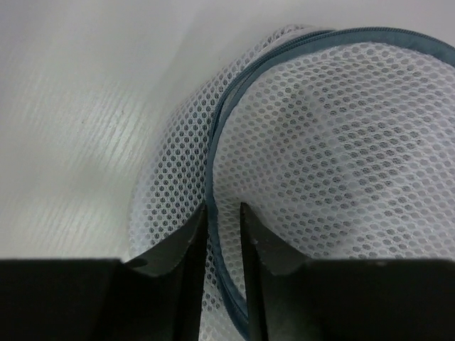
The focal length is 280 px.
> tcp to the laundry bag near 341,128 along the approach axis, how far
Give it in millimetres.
19
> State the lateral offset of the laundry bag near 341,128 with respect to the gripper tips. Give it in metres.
right 0.057
